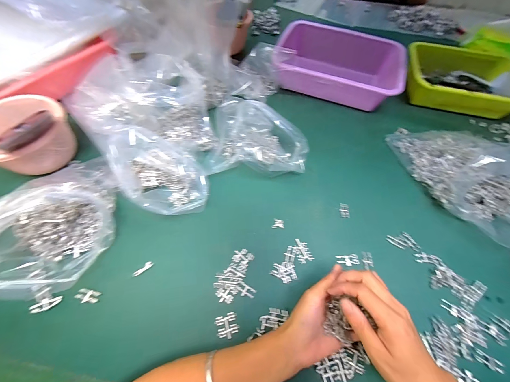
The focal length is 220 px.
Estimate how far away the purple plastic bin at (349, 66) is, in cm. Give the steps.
Edge pixels: (276, 44), (406, 77)
Real size ≈ 35.3 cm
Size in the image = √((406 - 276)² + (77 - 44)²) = 134 px
Distance from the camera = focal length × real size / size in the image = 220 × 35.3 / 134 = 58.0 cm
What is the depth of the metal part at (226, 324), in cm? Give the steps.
Edge pixels: (224, 315), (230, 339)
Real size ≈ 3.5 cm
Size in the image = √((230 - 224)² + (339 - 315)²) = 25 px
Distance from the camera = focal length × real size / size in the image = 220 × 3.5 / 25 = 30.8 cm
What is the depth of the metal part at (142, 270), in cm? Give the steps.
Edge pixels: (133, 277), (152, 262)
Real size ≈ 3.8 cm
Size in the image = √((152 - 133)² + (277 - 262)²) = 24 px
Distance from the camera = focal length × real size / size in the image = 220 × 3.8 / 24 = 34.8 cm
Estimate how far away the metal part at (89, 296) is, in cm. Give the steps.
Edge pixels: (75, 295), (99, 300)
Real size ≈ 3.6 cm
Size in the image = √((99 - 75)² + (300 - 295)²) = 25 px
Distance from the camera = focal length × real size / size in the image = 220 × 3.6 / 25 = 31.7 cm
